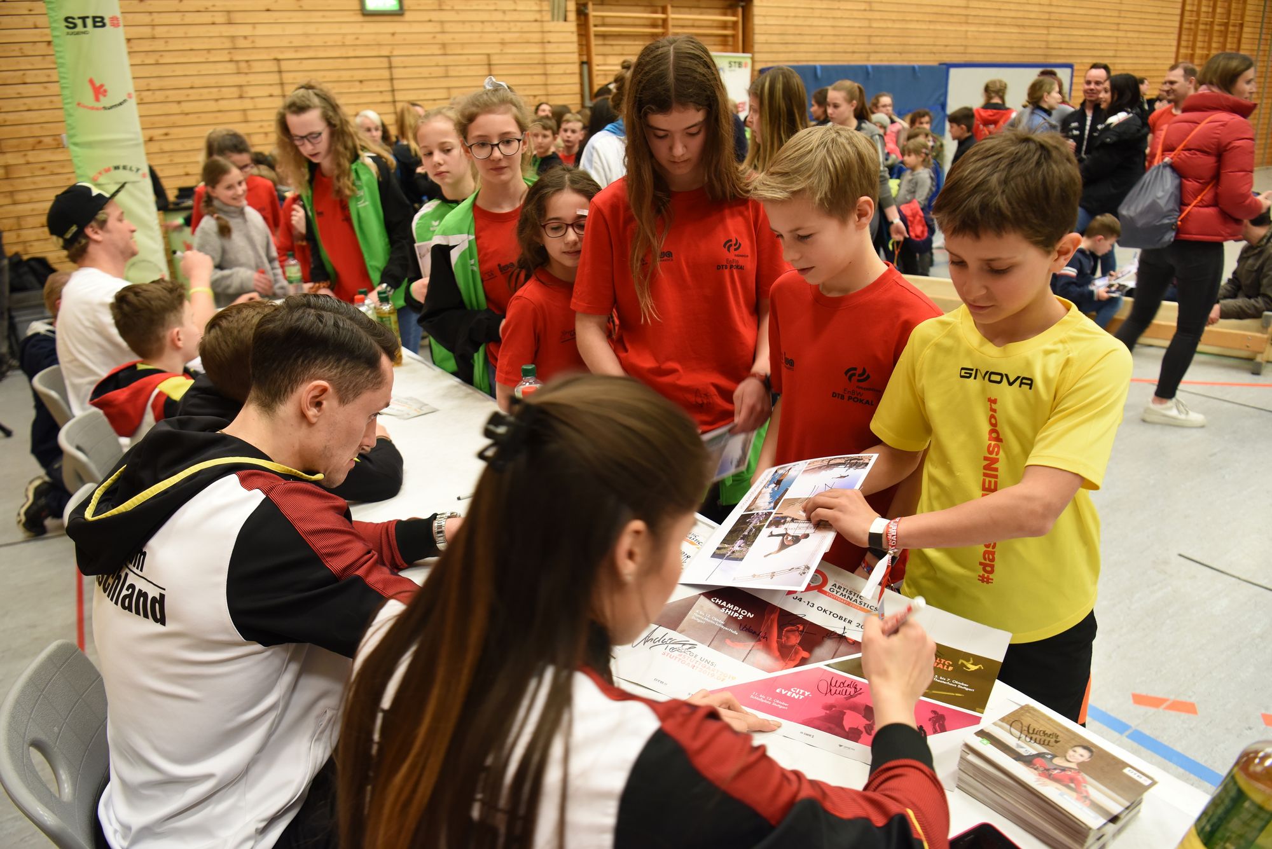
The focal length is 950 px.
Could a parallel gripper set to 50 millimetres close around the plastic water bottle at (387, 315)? No
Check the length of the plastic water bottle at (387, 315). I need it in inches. ~9.6 inches
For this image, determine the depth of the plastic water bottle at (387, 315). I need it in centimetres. ~290.5 centimetres
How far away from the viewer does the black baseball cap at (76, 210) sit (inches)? ~107.5 inches
